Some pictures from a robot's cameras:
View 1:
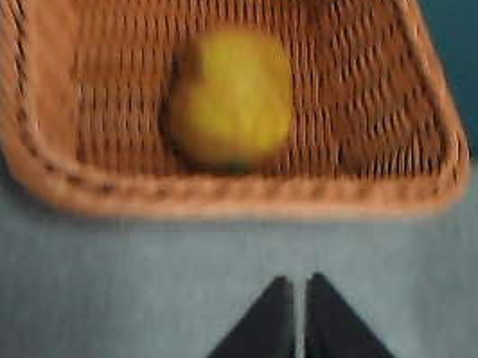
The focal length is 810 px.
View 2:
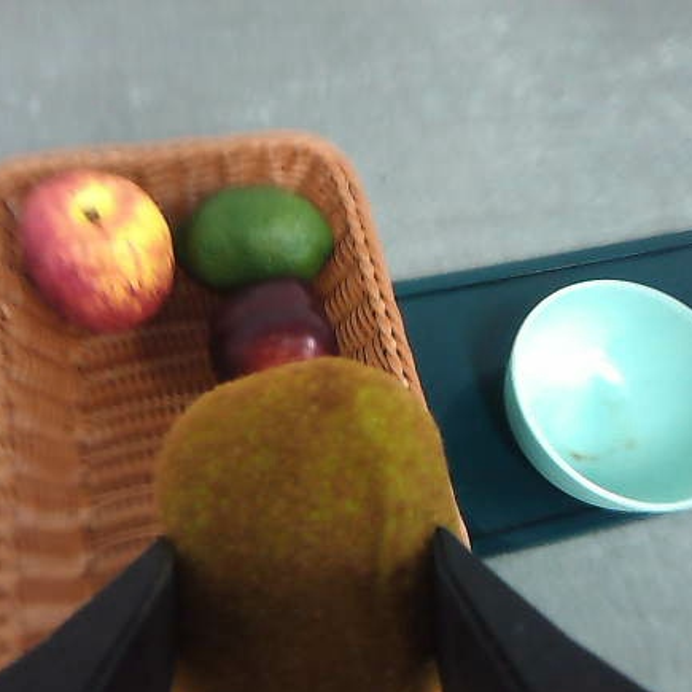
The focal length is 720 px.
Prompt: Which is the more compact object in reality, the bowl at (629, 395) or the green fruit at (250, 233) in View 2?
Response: The green fruit

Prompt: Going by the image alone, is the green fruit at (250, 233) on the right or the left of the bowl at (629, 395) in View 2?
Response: Left

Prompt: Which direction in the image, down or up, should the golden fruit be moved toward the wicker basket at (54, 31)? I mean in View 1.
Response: Up

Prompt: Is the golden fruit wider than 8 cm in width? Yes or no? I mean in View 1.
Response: No

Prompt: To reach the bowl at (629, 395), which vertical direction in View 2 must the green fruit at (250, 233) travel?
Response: Down

